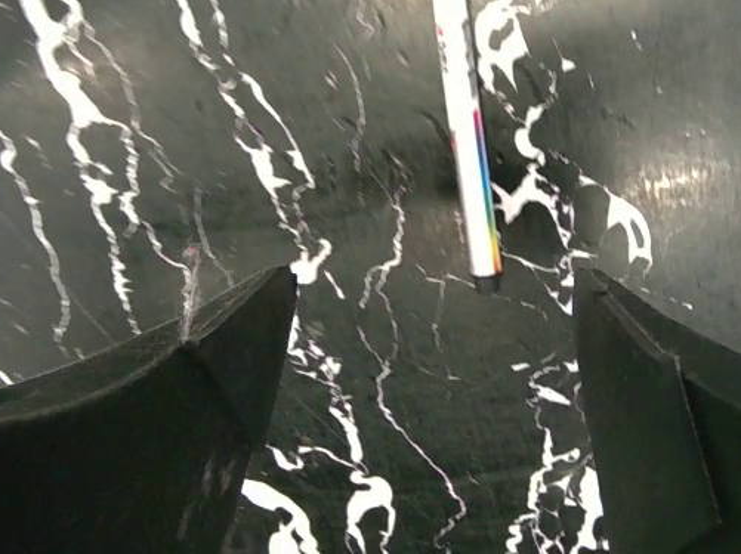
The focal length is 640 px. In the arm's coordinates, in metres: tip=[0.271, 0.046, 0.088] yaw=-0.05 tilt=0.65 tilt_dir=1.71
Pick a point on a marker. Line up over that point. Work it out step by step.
Marker: pixel (472, 180)
Going straight down, the gripper lands at: (465, 212)
Gap right in the picture ≈ 0.002 m
Gap up in the picture ≈ 0.011 m
Picture right, in the arm's axes = (cos(yaw), sin(yaw)) = (cos(-0.05), sin(-0.05)) = (0.999, -0.050)
Picture up, in the arm's axes = (-sin(yaw), cos(yaw)) = (0.050, 0.999)
Move = gap right · picture right + gap up · picture up = 0.002 · (0.999, -0.050) + 0.011 · (0.050, 0.999) = (0.003, 0.011) m
Goal = tip + move = (0.271, 0.046) + (0.003, 0.011) = (0.274, 0.057) m
Distance to move = √(0.003² + 0.011²) = 0.011 m
Already lined up (within 0.02 m)? 0.011 < 0.02, so yes
